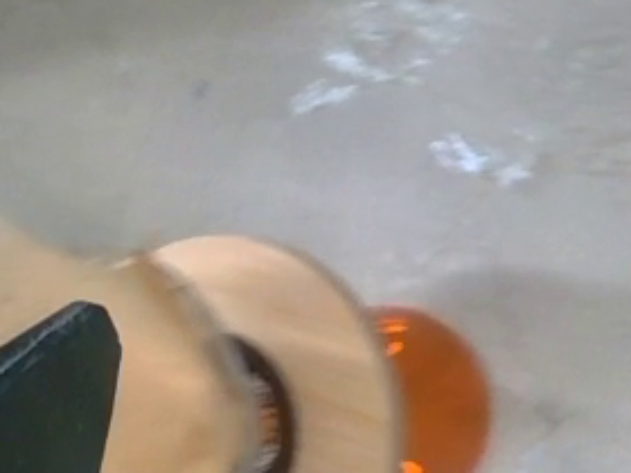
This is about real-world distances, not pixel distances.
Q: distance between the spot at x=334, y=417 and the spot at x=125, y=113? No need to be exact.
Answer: 0.27 metres
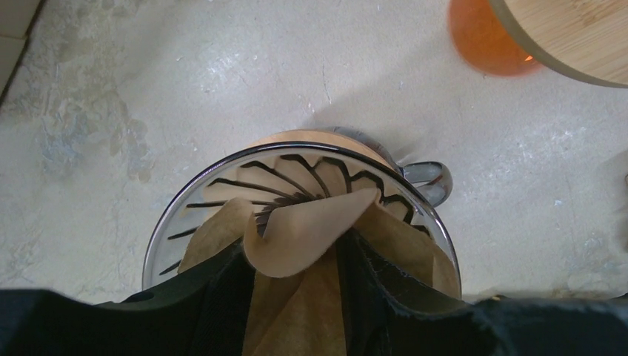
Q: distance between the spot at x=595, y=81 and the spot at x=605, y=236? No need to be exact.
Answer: 0.21 metres
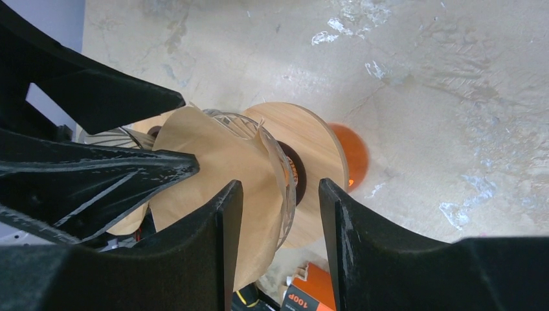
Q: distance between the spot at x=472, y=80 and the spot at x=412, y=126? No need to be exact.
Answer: 0.07 metres
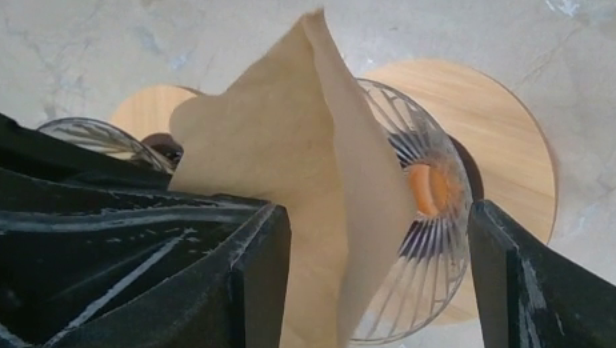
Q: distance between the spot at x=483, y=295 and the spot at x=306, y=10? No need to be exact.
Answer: 0.35 metres
